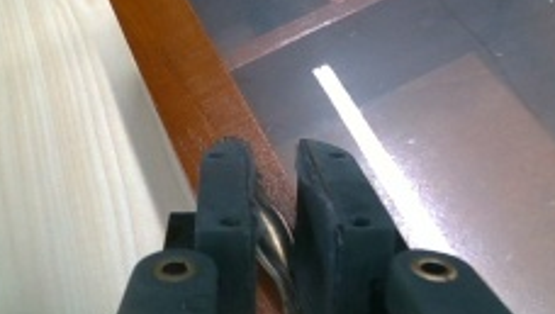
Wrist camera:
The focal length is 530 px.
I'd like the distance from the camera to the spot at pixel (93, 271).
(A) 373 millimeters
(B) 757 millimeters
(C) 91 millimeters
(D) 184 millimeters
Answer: D
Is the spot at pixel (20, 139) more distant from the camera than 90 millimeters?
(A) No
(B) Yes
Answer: B
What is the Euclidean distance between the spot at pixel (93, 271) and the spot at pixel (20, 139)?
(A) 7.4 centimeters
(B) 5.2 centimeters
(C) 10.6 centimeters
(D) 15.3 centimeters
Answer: A
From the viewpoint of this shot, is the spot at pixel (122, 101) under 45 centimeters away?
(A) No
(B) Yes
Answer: B
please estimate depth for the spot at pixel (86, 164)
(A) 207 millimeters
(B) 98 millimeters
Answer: A
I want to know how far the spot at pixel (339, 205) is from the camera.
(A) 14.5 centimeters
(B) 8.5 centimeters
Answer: B
